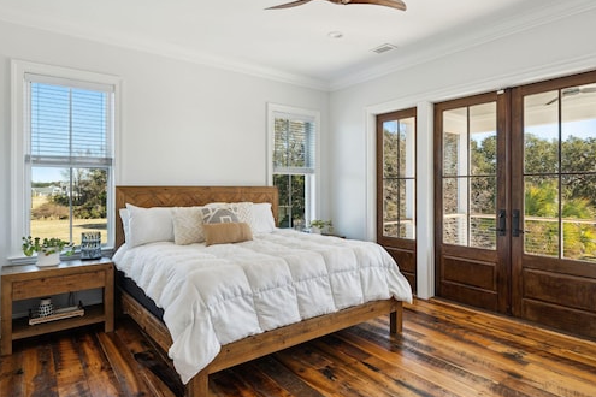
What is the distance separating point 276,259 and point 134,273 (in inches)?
50.0

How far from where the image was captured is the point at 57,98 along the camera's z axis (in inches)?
149

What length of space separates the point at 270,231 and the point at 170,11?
2.40 metres

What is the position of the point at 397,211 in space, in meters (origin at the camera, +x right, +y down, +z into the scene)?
(1.27, 0.16, 4.78)

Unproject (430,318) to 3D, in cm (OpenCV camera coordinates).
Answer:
(130, 116, 370)

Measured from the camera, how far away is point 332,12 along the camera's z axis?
3398mm

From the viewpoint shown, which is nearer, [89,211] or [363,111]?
[89,211]

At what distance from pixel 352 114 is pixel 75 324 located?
388 cm

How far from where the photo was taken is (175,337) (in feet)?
7.56

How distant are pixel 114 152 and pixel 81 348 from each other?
183 cm

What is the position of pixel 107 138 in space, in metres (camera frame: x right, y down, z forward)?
(-1.90, -0.60, 4.04)

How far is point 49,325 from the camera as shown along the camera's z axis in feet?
11.0

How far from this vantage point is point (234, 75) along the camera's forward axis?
15.8 ft

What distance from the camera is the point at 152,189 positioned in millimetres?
4209

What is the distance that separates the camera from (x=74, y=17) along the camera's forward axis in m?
3.61

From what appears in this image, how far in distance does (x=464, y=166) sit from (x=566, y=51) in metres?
1.41

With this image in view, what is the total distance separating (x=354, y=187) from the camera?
17.2 ft

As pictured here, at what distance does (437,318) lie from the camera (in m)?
3.69

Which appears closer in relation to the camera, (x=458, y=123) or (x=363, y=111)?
(x=458, y=123)

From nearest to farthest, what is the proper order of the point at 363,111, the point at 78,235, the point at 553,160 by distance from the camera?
the point at 553,160 < the point at 78,235 < the point at 363,111

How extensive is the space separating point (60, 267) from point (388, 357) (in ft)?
8.96

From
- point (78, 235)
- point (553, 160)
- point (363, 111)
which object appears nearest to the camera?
point (553, 160)
